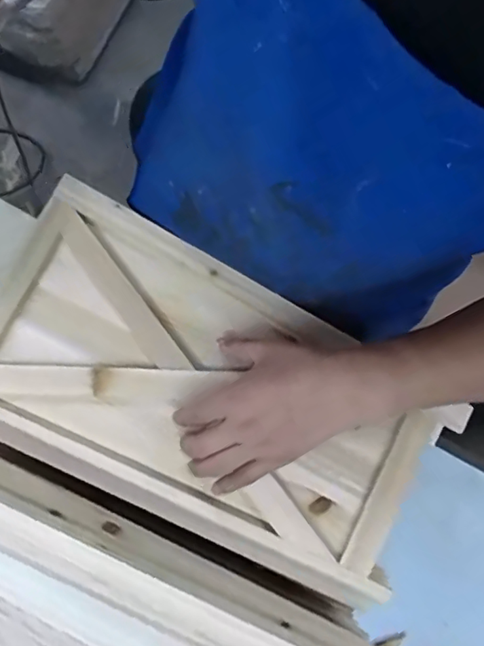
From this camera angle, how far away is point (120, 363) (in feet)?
1.617

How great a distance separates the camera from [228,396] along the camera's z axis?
42.7cm

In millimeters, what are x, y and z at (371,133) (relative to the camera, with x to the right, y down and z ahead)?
(70, -102, 285)

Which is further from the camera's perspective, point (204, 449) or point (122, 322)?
point (122, 322)

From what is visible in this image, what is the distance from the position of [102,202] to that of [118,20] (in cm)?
128.2

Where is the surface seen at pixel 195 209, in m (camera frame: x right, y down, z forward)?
(-0.041, -0.100, 0.464)

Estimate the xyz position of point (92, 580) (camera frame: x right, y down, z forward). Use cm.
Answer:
(-12.0, 20.7, 41.9)

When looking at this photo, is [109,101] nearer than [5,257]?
No

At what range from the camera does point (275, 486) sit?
1.637 ft

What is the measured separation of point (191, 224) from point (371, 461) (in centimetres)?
28.0

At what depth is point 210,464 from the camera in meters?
0.437

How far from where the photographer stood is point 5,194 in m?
1.422

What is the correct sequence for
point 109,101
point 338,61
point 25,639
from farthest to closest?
1. point 109,101
2. point 25,639
3. point 338,61

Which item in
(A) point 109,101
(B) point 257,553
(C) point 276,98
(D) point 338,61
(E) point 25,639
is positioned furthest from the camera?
(A) point 109,101

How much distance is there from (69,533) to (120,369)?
0.482 ft

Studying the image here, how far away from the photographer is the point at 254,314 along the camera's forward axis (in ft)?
1.634

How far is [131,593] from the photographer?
419 mm

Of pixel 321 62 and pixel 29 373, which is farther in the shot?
pixel 29 373

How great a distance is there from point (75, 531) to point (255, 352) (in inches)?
8.18

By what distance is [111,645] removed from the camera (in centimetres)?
41.0

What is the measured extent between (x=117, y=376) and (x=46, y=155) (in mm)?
1174

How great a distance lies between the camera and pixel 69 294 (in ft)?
1.657

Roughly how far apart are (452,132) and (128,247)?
0.332 meters
